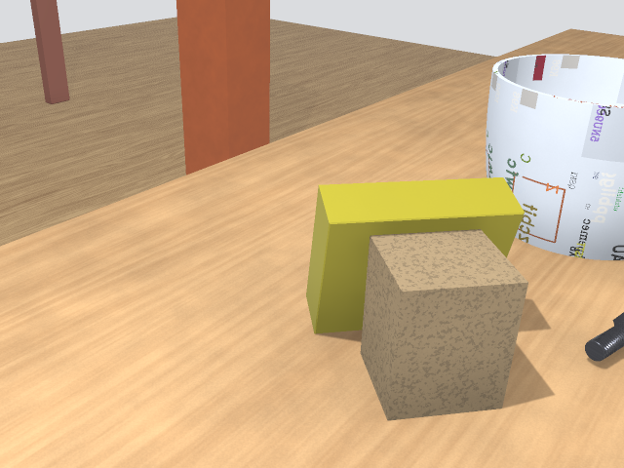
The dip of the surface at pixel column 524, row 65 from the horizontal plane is 89°.
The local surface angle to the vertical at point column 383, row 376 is 0°.
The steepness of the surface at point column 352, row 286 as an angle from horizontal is 74°.
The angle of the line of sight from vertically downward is 63°.
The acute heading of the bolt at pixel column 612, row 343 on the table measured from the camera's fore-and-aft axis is 52°.
